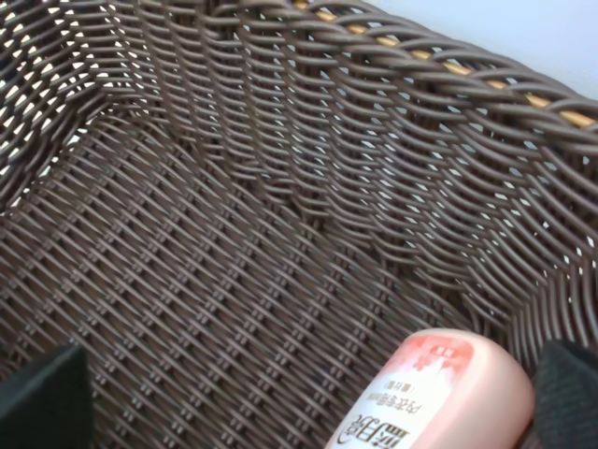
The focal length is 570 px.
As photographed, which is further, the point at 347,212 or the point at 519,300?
the point at 347,212

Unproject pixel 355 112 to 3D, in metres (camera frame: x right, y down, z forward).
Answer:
(0.019, -0.039, 0.196)

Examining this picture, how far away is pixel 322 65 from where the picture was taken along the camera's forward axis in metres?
0.189

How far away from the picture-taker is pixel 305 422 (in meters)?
0.220

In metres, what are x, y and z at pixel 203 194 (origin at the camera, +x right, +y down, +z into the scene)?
(-0.046, -0.015, 0.270)

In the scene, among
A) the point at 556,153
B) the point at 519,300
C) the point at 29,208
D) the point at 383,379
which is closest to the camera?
the point at 556,153

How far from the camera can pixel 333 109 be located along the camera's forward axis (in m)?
0.201

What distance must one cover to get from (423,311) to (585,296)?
76mm

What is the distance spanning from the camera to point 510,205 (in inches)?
7.12

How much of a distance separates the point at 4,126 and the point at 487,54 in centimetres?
21.9

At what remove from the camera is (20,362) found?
0.810ft

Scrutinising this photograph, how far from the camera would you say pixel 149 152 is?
284 millimetres

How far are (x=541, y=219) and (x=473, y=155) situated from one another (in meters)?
0.028

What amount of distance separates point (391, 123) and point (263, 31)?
5.5 centimetres

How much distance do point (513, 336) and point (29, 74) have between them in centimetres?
23.9

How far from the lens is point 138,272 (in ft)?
0.844

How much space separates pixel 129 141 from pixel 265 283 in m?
0.106

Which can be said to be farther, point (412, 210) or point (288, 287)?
point (288, 287)

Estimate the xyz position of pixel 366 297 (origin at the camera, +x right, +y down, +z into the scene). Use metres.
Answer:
(0.027, 0.030, 0.237)

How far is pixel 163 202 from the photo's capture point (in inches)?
10.67

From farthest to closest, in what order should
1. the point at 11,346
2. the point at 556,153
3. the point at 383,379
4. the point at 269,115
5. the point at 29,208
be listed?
the point at 29,208, the point at 11,346, the point at 269,115, the point at 383,379, the point at 556,153

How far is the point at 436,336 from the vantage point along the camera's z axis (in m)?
0.175

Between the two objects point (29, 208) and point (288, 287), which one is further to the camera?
point (29, 208)
